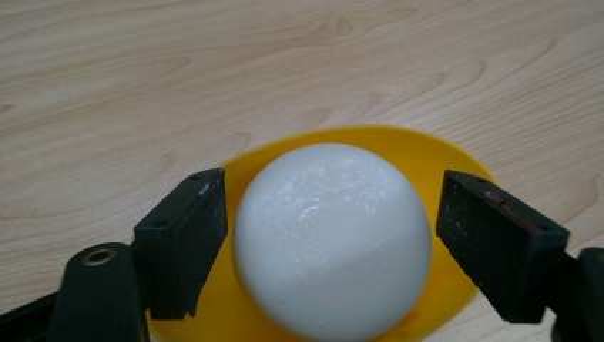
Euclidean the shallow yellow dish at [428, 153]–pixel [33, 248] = 7 inches.
